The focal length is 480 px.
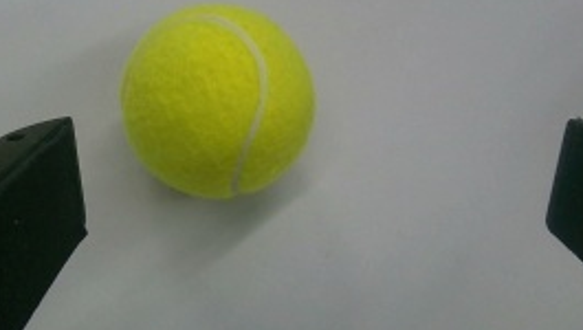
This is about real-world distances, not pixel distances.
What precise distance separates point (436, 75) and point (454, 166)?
0.167ft

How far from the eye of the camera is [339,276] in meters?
0.190

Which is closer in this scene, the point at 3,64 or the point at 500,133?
the point at 3,64

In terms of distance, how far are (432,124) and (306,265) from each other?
0.097 meters

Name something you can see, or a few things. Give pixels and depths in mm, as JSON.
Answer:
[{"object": "ball", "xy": [218, 100], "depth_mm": 135}]

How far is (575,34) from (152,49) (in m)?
0.271

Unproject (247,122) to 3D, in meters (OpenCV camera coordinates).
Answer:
(-0.013, -0.013, 0.138)

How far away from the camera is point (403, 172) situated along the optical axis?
21.9 cm

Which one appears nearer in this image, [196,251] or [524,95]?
[196,251]

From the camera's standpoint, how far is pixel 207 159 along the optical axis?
0.142 meters

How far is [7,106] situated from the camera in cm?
17.6

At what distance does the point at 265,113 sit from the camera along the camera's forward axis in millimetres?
140

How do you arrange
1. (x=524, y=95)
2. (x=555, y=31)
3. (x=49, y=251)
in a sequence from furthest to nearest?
(x=555, y=31) → (x=524, y=95) → (x=49, y=251)

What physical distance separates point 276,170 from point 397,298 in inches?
3.08

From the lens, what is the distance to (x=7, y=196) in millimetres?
67

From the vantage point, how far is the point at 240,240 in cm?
18.4

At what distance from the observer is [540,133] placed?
0.835ft

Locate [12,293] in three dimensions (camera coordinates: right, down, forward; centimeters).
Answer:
(-4.1, 1.9, 6.9)
